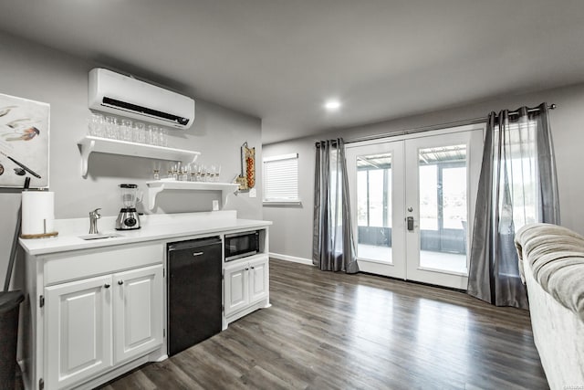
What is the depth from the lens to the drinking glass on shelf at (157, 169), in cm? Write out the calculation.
Edges: (156, 161), (156, 180)
Real size across the view ≈ 18.7 cm
Apparent size = 180 - 161 = 19 px
Focal length ≈ 260 px
Depth = focal length * real size / apparent size = 260 * 18.7 / 19 = 255.9 cm
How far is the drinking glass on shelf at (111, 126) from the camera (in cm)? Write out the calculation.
Edges: (111, 116), (110, 138)
Real size across the view ≈ 18.4 cm
Apparent size = sqrt((111 - 110)^2 + (138 - 116)^2) = 22 px
Depth = focal length * real size / apparent size = 260 * 18.4 / 22 = 217.5 cm
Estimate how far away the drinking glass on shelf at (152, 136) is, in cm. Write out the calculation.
Edges: (152, 125), (151, 144)
Real size across the view ≈ 17.6 cm
Apparent size = sqrt((152 - 151)^2 + (144 - 125)^2) = 19 px
Depth = focal length * real size / apparent size = 260 * 17.6 / 19 = 240.8 cm
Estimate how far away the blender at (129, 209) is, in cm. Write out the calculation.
Edges: (127, 183), (127, 230)
Real size across the view ≈ 40.8 cm
Apparent size = 230 - 183 = 47 px
Depth = focal length * real size / apparent size = 260 * 40.8 / 47 = 225.7 cm
